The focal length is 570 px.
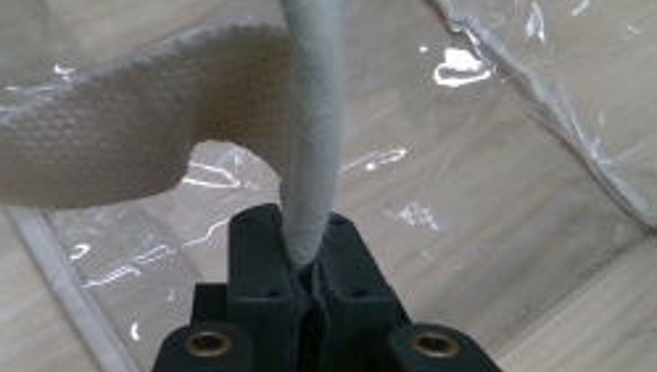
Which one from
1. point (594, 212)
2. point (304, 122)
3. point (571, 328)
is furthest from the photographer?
point (594, 212)

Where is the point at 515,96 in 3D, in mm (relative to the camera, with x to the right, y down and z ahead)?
(94, -45, 317)

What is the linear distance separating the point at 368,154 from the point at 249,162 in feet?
0.186

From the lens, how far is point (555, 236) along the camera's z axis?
0.280 metres

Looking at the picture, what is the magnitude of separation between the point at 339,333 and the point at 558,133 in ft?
0.857

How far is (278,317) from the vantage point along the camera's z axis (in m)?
0.081

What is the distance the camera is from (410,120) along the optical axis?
29.0 cm

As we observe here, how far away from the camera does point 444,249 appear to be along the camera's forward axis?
26.0cm

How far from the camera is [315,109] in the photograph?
0.092m

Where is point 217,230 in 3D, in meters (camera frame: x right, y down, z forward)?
(-0.046, 0.019, 0.234)

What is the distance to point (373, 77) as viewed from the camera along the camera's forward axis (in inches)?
11.70

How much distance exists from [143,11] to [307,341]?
23.8 cm

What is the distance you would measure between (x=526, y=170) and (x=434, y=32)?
89mm

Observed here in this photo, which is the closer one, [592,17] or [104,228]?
[104,228]

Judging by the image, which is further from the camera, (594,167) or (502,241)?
(594,167)

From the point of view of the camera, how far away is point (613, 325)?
0.265 meters

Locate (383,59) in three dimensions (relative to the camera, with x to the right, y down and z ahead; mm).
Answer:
(27, -64, 305)

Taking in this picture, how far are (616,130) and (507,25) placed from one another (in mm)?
80

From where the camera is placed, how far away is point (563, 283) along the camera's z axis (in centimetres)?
26.8

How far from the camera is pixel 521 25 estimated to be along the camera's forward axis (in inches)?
13.59

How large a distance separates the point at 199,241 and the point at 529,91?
0.194 metres

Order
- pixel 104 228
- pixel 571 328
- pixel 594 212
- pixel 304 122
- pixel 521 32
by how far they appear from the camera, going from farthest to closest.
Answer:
1. pixel 521 32
2. pixel 594 212
3. pixel 571 328
4. pixel 104 228
5. pixel 304 122
